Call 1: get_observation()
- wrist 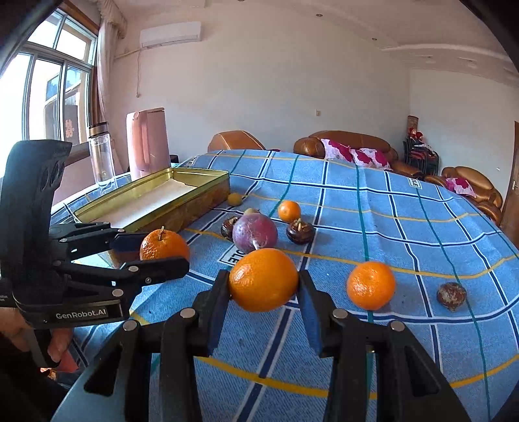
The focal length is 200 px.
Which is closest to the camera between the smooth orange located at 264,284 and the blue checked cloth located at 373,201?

smooth orange

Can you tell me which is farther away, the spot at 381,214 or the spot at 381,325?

spot at 381,214

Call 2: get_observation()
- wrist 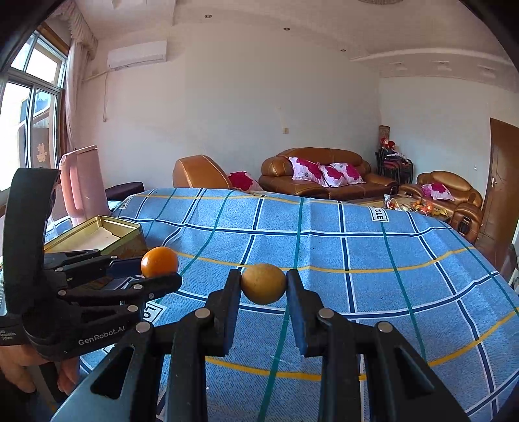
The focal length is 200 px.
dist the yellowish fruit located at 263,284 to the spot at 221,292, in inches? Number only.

1

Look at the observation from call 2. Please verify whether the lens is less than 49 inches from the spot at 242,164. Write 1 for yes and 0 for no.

0

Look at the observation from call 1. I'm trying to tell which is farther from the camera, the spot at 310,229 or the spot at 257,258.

spot at 310,229

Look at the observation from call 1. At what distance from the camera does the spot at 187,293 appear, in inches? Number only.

7

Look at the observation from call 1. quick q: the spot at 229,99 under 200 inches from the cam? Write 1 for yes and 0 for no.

1

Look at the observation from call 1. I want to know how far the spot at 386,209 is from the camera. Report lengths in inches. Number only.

13

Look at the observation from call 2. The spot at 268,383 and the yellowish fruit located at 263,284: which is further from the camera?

spot at 268,383

